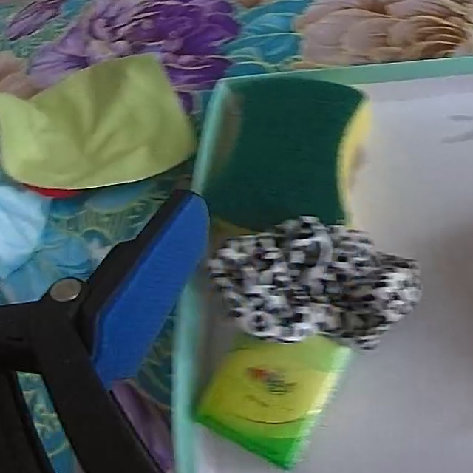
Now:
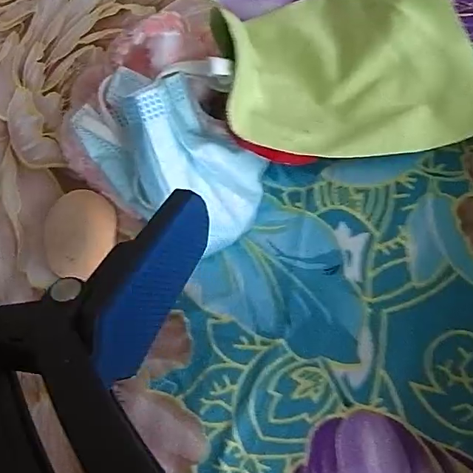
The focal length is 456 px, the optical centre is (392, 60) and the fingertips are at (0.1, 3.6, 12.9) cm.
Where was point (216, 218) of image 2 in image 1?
[13, 240]
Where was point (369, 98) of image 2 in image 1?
[110, 144]
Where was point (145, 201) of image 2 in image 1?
out of view
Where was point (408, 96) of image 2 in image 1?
[134, 140]
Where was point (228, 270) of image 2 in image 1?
[30, 277]
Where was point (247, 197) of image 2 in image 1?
[34, 224]
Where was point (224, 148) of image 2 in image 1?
[14, 189]
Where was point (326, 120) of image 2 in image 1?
[81, 163]
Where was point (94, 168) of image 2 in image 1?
out of view
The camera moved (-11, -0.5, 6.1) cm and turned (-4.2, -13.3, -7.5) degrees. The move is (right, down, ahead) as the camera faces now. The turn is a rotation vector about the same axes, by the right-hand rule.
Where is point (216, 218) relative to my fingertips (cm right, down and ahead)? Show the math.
Same point in image 1: (13, 240)
Lens distortion: too large to triangulate
Depth by eye: about 17.5 cm
Right of the camera: about -7.5 cm
Down from the camera: about 6.7 cm
From the fingertips = (right, down, depth) - fingertips = (-7.5, 6.7, 17.5) - (0.1, 3.6, 12.9) = (-7.6, 3.1, 4.6) cm
Between the fingers? no
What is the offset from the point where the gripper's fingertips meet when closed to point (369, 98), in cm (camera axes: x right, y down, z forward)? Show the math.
Same point in image 1: (110, 144)
Lens distortion: too large to triangulate
Depth by eye: about 21.9 cm
Right of the camera = (x - centre x) * depth / focal length = (369 - 392) * 21.9 / 456 = -1.1 cm
Down from the camera = (y - centre y) * depth / focal length = (98 - 60) * 21.9 / 456 = 1.8 cm
From the fingertips = (right, down, depth) - fingertips = (-1.1, 1.8, 21.9) - (0.1, 3.6, 12.9) = (-1.2, -1.8, 9.0) cm
Between the fingers? no
